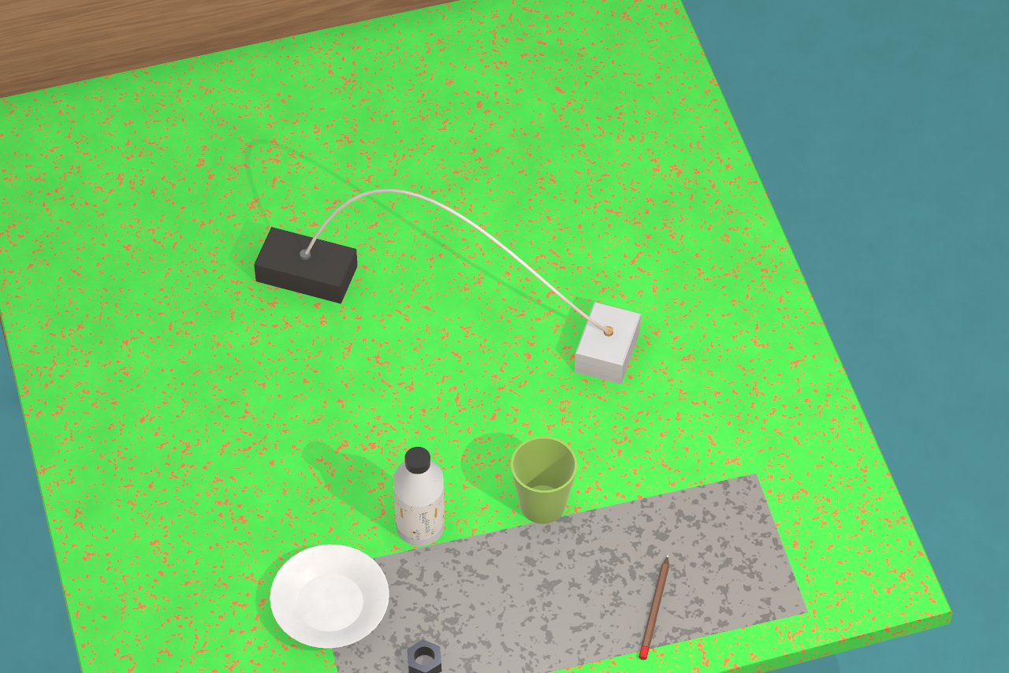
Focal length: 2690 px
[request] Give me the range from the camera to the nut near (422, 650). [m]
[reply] ~3.15 meters.
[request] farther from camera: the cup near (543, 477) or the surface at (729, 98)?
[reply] The surface at (729, 98).
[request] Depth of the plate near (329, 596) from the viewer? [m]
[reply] ~3.20 meters.
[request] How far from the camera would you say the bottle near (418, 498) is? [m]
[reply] ~3.16 meters.
